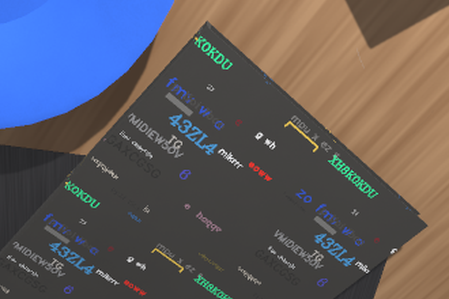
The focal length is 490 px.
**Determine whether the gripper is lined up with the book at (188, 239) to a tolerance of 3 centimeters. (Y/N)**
N

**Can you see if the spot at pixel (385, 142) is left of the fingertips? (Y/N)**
N

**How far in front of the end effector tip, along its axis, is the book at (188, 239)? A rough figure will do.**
10 centimeters in the pointing direction.

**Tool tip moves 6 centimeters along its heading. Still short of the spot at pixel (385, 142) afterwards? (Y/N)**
Y

